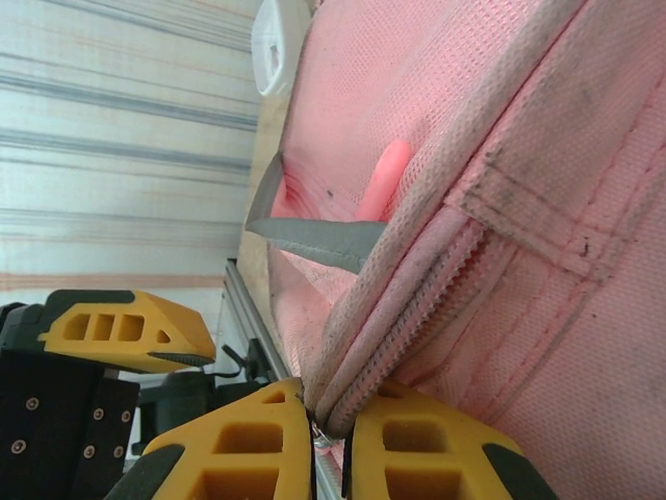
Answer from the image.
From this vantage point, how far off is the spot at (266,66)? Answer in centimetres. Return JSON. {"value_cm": 46.5}
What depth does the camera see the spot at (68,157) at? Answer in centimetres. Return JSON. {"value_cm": 58.7}
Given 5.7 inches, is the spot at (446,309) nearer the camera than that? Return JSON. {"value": true}
